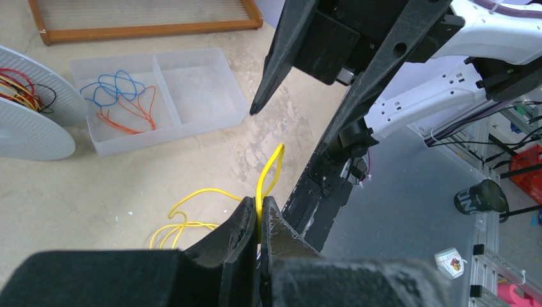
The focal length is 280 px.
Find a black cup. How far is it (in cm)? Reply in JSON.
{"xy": [480, 198], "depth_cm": 69.2}
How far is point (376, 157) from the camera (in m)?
0.73
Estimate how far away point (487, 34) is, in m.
0.31
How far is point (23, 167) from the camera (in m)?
0.44
